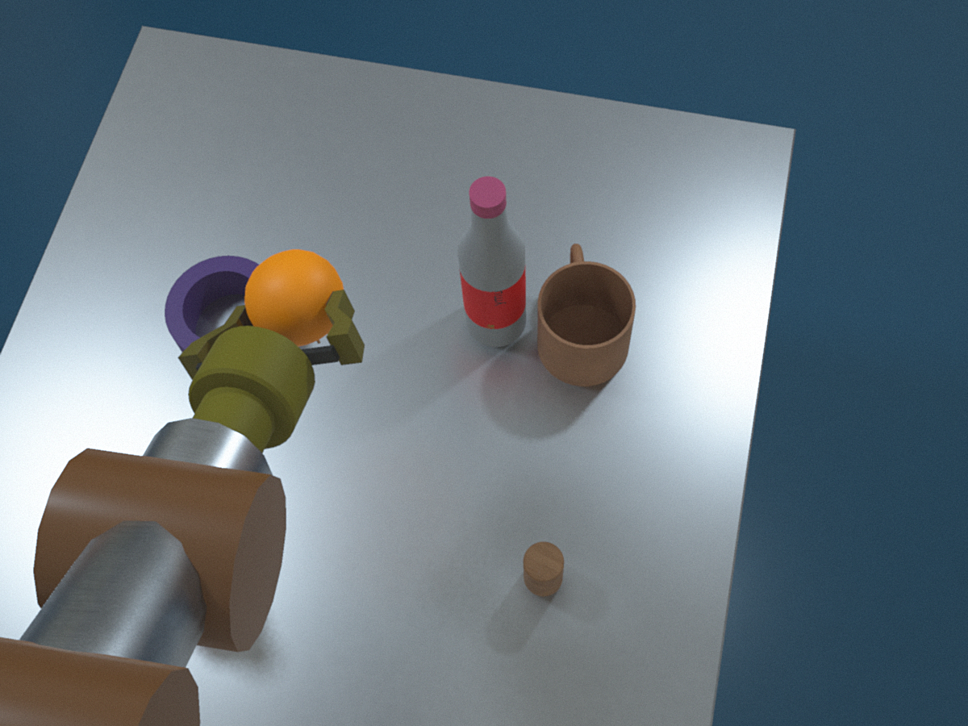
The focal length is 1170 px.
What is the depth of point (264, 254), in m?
1.200
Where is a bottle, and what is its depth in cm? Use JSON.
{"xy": [492, 268], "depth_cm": 101.1}
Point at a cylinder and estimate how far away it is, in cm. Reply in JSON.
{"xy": [543, 569], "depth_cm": 99.6}
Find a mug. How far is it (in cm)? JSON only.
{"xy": [585, 319], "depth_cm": 115.0}
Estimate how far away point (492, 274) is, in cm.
101.6
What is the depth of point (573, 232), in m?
1.196
